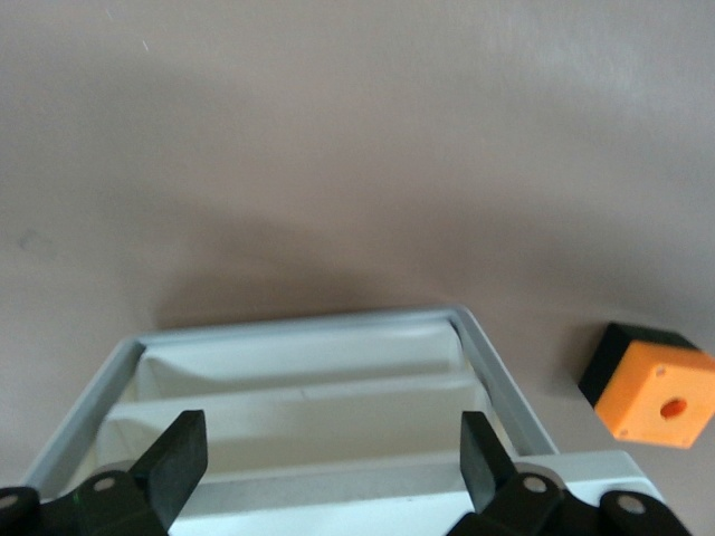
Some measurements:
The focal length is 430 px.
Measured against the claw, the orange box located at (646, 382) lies right.
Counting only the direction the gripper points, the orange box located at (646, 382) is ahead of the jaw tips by 16.8 cm.
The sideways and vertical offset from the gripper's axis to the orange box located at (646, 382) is 23.2 cm right and 3.8 cm down.
